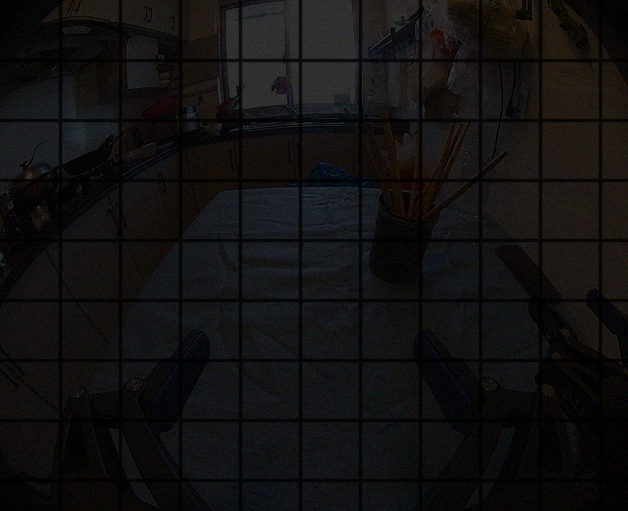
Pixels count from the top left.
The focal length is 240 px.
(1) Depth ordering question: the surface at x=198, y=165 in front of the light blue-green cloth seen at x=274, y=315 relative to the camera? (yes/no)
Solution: no
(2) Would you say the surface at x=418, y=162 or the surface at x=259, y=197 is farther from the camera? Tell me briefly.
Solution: The surface at x=259, y=197 is more distant.
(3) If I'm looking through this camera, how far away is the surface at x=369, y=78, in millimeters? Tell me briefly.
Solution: I'd estimate 1401 millimetres.
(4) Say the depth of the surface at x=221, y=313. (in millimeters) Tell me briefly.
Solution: I'd estimate 272 millimetres.
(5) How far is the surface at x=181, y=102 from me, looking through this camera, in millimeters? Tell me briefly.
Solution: It's 1490 millimetres away.
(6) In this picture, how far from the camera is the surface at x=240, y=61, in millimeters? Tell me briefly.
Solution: That's 1422 millimetres.
